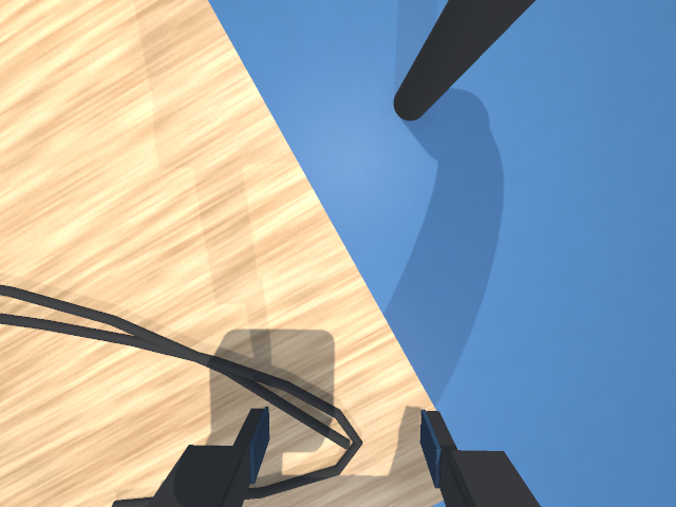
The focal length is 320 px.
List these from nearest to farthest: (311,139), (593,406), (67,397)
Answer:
(67,397) < (311,139) < (593,406)

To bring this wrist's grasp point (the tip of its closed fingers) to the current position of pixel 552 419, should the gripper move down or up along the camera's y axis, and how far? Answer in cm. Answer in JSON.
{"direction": "down", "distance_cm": 44.2}

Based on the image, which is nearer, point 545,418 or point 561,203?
point 561,203

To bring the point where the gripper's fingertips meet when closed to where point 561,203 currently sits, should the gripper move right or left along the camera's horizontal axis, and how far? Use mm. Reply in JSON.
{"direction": "right", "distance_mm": 611}

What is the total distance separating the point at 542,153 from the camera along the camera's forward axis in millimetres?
868

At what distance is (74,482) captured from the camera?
0.448 ft

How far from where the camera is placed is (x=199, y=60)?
0.374 feet

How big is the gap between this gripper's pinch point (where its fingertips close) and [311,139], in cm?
82.1

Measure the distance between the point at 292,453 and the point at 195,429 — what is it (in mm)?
41

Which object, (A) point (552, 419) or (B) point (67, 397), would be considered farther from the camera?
(A) point (552, 419)

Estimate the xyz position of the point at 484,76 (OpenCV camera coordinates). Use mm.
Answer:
(379, -459, 837)

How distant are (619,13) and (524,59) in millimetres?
260

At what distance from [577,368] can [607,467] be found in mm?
355

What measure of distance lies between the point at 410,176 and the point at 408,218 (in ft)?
0.362

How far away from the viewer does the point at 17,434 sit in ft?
0.436

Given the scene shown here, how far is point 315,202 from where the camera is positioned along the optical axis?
122 millimetres

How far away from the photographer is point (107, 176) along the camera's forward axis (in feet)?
0.391

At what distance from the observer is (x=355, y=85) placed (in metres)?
0.835

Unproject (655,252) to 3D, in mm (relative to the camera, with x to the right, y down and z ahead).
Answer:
(896, -1, 912)

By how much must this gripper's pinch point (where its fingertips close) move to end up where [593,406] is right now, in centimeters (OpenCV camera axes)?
(76.8, 39.8, 85.7)

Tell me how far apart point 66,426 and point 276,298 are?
0.103 meters

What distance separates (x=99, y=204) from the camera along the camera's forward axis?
0.120 m

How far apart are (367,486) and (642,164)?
45.28 inches

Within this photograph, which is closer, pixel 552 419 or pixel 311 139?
pixel 311 139

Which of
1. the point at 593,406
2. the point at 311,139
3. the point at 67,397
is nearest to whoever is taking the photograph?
the point at 67,397

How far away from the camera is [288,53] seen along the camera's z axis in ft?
2.694

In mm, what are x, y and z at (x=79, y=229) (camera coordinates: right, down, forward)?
(-97, -9, 122)
